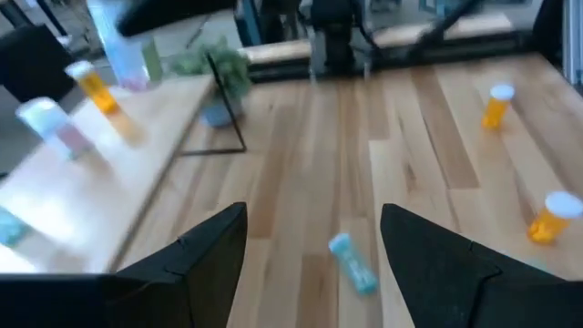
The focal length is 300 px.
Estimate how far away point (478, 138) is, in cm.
42.2
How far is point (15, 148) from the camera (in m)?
2.285
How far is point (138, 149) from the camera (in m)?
0.314
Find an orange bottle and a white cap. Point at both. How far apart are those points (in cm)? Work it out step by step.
Orange bottle: pixel (503, 90), depth ≈ 39.4 cm
White cap: pixel (563, 204), depth ≈ 27.1 cm
Offset across the image ≈ 14.1 cm
Depth offset = 39.4 - 27.1 = 12.3 cm
Distance = sqrt(offset across the image^2 + depth offset^2) = sqrt(14.1^2 + 12.3^2) = 18.7 cm
